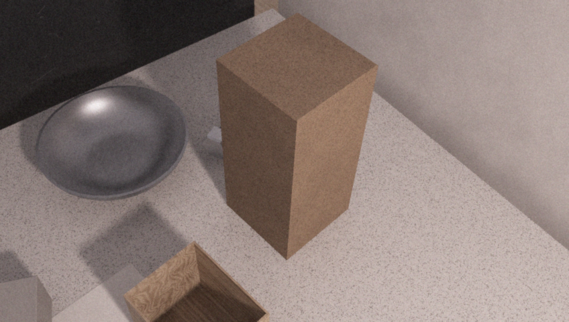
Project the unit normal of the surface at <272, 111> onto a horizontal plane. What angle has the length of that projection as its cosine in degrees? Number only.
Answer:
0
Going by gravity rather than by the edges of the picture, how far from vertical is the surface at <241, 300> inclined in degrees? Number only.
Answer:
0
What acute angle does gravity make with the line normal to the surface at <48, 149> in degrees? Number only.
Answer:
56
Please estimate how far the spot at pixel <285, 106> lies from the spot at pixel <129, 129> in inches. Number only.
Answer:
12
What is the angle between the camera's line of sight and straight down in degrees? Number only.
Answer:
39
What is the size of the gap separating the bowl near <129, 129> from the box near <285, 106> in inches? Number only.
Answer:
2
